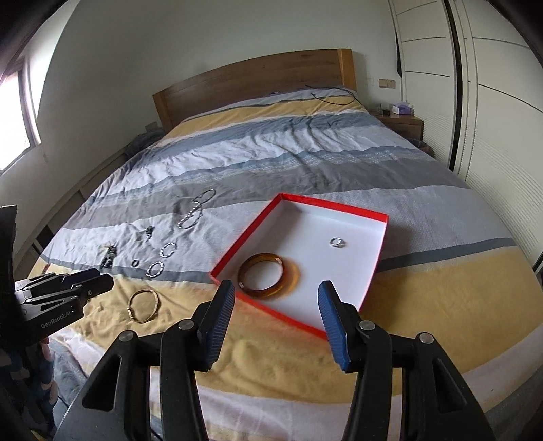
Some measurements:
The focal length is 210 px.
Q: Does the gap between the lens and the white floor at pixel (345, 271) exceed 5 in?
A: yes
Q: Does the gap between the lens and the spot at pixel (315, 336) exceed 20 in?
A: no
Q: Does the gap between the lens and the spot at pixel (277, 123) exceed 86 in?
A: no
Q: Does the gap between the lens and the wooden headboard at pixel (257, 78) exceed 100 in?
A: no
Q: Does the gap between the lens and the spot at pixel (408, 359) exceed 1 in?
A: yes
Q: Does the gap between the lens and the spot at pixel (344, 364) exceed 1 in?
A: yes
